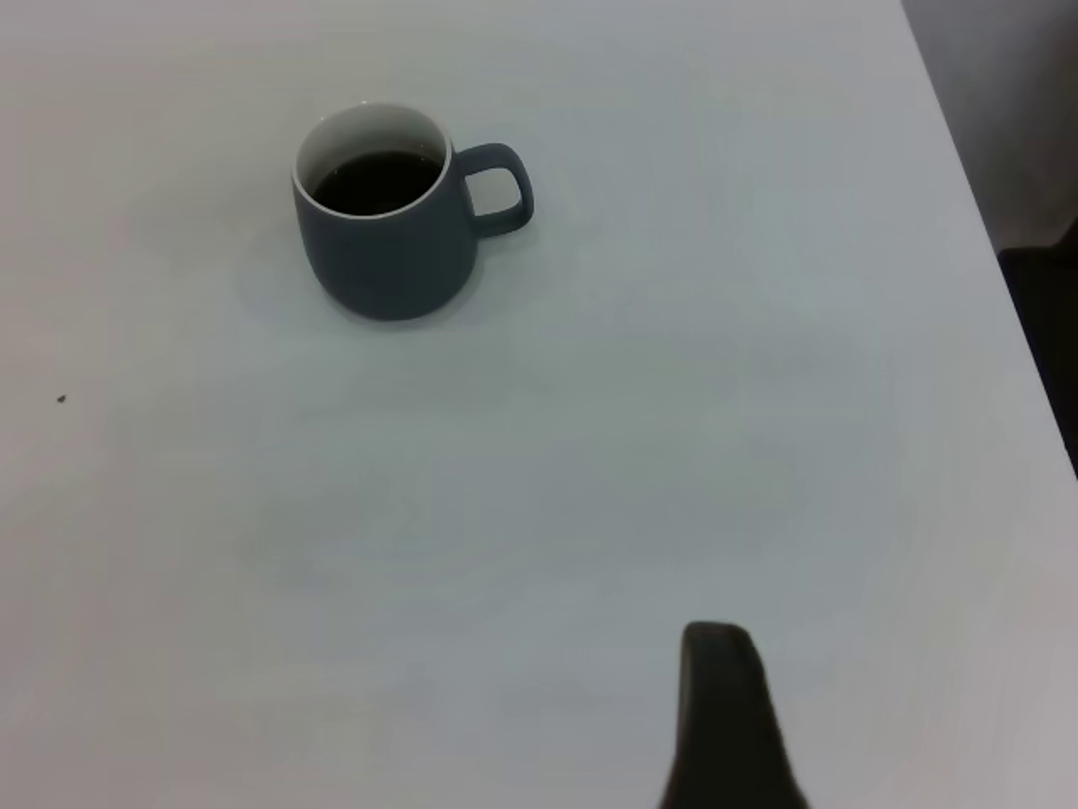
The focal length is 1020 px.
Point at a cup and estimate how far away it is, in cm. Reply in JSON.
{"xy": [394, 265], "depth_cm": 51.2}
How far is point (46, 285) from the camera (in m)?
0.560
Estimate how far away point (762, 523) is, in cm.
49.5
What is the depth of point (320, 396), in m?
0.528
